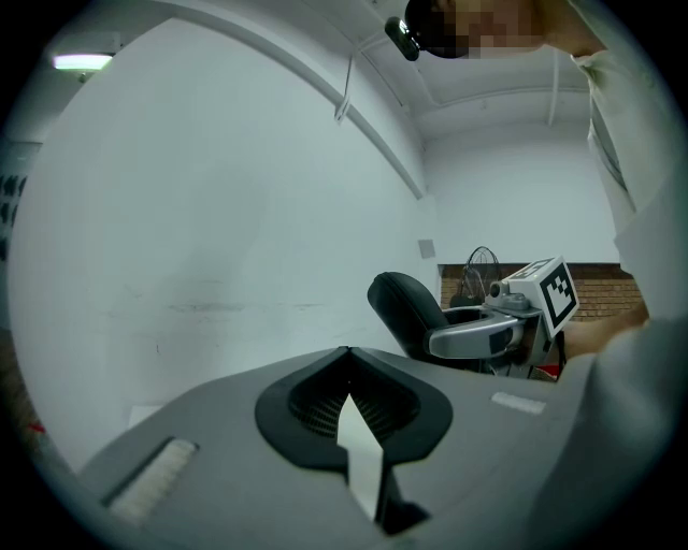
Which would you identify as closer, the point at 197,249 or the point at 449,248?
the point at 197,249

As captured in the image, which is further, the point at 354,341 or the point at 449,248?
the point at 449,248

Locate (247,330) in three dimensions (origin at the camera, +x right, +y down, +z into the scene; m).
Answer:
(-0.287, 0.170, 0.422)

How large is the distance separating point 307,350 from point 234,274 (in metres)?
0.38

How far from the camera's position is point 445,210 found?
1.47m

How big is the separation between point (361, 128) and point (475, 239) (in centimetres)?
135.3

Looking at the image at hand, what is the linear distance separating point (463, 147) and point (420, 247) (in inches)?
53.02

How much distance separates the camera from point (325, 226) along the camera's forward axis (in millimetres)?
639

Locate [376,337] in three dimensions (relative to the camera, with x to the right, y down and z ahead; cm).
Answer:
(19.5, 40.3, 95.3)

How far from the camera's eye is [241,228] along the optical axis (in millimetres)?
405

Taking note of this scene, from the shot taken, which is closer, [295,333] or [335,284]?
[295,333]

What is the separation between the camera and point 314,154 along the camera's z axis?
22.79 inches

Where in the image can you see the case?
[407,313]

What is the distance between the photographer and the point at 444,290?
1.60 metres

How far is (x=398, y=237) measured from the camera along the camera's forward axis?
45.48 inches

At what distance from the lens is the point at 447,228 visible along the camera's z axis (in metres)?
1.45

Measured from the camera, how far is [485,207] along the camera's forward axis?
1.22m

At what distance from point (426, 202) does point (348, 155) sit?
1.16 metres
